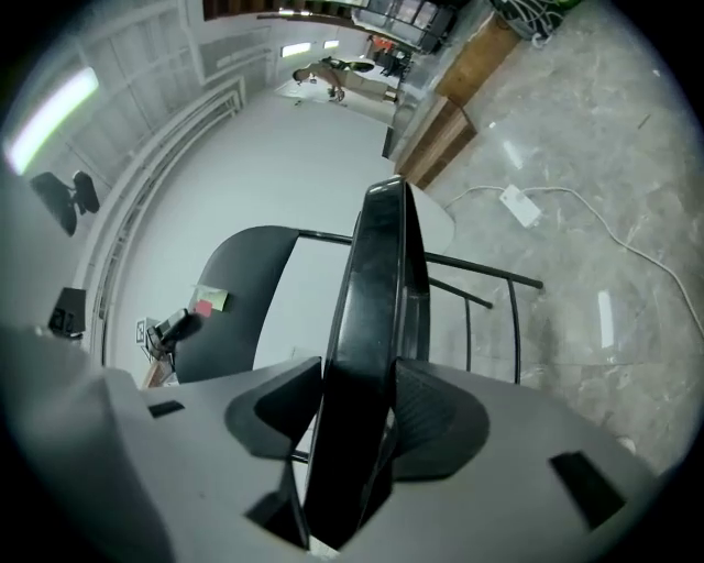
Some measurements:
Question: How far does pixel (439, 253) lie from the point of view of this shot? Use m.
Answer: approximately 0.947 m

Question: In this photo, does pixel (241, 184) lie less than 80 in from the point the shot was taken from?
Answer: yes

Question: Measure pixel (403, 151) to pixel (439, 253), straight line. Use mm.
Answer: approximately 1473 mm

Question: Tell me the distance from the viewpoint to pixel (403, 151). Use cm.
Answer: approximately 161.2 cm

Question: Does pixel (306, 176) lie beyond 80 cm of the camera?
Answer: yes

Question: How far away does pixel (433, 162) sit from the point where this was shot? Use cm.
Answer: approximately 110.7 cm

